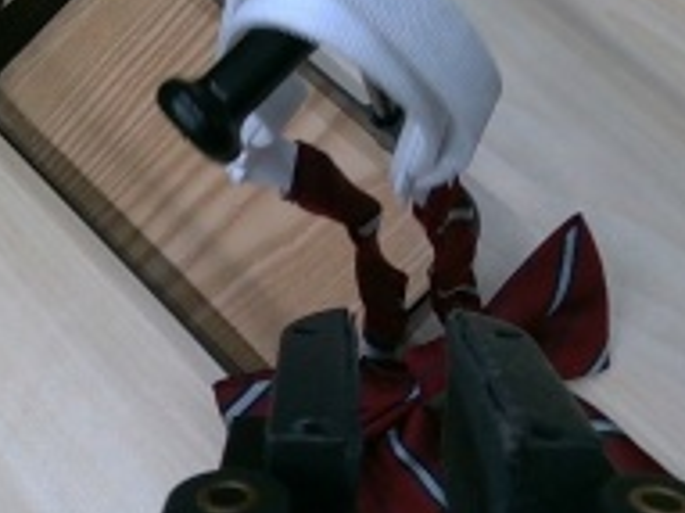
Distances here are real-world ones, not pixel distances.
Query: distance the spot at <141, 493> and the spot at <23, 500>
A rough figure will do.
Result: 47 millimetres.
Query: The spot at <489, 209> is how far from the bow at <550, 310>? A rough figure will do.
Result: 55 millimetres.
